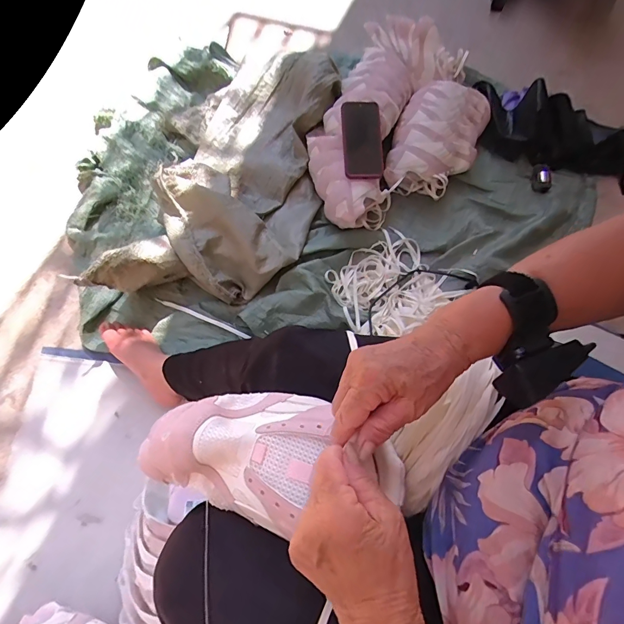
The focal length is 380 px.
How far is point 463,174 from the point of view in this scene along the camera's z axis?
3.162 feet

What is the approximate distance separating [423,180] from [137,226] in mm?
676

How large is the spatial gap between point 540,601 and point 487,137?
1.09m

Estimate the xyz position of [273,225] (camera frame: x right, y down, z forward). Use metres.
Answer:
(-0.085, -0.193, 0.839)

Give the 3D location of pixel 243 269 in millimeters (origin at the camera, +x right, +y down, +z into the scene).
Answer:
(-138, -86, 765)

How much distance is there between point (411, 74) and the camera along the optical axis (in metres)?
0.91

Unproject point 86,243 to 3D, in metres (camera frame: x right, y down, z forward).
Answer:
(-0.490, -0.148, 0.821)

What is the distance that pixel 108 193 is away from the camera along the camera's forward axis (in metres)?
0.85

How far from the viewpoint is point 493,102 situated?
1.06 m

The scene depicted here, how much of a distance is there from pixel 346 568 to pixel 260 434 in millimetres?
147

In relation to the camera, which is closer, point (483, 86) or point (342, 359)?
point (342, 359)

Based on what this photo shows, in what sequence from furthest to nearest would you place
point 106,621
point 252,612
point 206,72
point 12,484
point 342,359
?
point 206,72
point 12,484
point 106,621
point 342,359
point 252,612

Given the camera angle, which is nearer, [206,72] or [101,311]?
[101,311]

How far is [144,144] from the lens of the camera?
929mm

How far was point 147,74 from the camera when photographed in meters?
1.05

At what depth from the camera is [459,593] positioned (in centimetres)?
28.5

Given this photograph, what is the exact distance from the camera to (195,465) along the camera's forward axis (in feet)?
1.12

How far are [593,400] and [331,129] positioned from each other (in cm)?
75.0

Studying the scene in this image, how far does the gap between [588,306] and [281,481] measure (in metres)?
0.29

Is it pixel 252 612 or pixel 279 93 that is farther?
pixel 279 93

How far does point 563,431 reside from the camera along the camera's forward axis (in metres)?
0.30

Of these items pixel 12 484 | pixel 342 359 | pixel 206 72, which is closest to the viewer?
pixel 342 359

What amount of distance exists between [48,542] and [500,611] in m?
0.70
